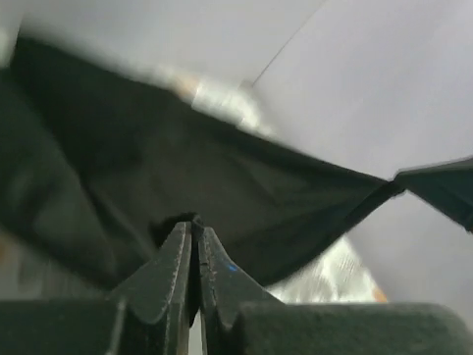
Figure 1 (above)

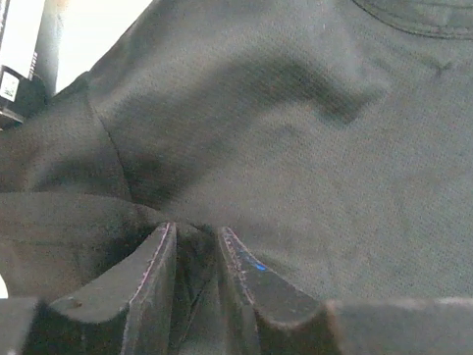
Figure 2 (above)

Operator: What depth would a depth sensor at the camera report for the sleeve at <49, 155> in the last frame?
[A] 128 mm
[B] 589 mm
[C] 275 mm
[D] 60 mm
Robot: A
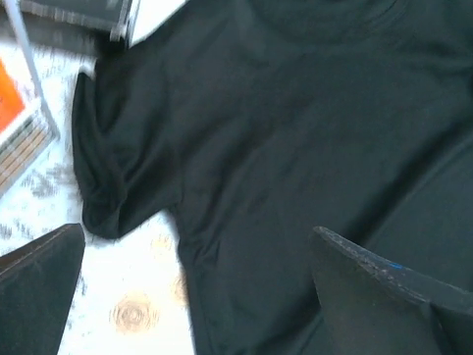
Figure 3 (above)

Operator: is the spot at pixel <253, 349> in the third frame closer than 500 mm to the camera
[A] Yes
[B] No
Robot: A
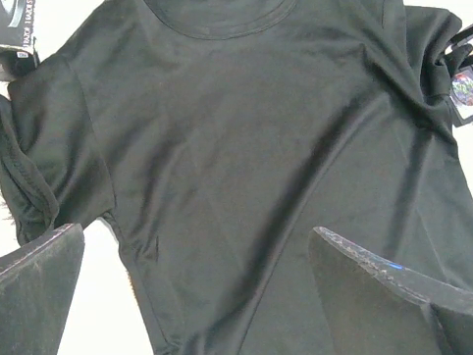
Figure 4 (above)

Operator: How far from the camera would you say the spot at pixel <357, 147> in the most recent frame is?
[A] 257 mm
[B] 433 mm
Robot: B
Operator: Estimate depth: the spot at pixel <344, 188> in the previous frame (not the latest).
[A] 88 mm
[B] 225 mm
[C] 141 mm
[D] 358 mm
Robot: D
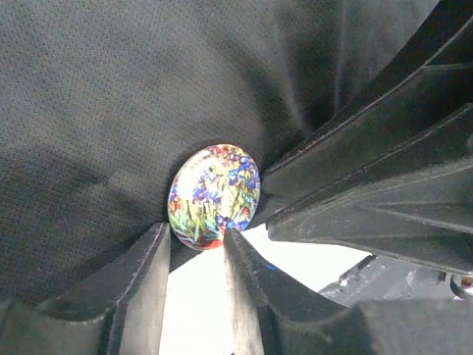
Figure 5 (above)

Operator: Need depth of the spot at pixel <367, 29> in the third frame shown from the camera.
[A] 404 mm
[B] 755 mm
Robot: A
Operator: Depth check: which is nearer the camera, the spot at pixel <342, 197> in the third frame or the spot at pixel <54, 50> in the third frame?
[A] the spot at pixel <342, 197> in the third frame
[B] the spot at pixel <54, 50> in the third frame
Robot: B
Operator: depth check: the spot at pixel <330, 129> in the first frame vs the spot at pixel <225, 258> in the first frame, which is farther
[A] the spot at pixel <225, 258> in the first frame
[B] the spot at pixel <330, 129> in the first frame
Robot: B
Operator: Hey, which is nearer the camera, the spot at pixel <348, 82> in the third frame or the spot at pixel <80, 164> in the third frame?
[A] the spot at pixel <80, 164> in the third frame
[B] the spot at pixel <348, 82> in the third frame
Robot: A
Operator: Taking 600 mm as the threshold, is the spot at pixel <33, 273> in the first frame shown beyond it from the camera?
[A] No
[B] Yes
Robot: A
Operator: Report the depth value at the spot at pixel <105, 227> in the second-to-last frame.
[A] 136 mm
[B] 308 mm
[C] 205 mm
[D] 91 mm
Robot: B
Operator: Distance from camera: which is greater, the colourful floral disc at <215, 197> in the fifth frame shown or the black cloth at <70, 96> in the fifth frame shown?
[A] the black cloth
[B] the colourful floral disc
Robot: B
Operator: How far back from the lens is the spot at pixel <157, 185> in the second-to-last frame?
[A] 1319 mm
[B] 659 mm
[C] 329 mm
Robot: C
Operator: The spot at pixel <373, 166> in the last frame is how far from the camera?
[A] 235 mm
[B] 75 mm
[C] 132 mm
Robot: C
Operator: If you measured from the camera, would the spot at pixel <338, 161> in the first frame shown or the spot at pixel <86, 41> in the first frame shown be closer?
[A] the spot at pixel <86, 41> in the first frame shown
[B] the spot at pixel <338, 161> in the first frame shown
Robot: A
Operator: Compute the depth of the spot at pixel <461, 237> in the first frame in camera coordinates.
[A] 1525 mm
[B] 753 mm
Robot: B
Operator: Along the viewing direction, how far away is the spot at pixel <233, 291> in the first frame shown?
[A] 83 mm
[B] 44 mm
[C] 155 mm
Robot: A
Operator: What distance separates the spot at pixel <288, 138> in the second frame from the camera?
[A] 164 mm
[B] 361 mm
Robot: A
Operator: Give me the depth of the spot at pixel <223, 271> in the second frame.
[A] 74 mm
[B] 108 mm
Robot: B
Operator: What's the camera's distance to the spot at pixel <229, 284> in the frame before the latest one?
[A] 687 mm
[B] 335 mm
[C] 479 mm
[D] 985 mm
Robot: B
